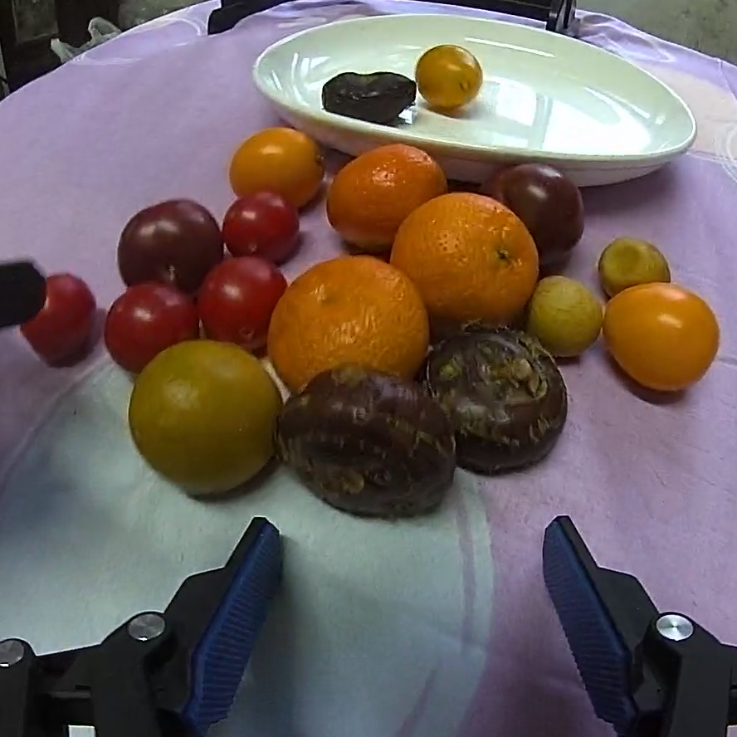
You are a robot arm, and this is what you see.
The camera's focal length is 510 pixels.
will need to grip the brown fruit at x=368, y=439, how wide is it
4.0cm wide.
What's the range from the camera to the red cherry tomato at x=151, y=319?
About 13.5cm from the camera.
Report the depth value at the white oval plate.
I'd estimate 28.0cm.
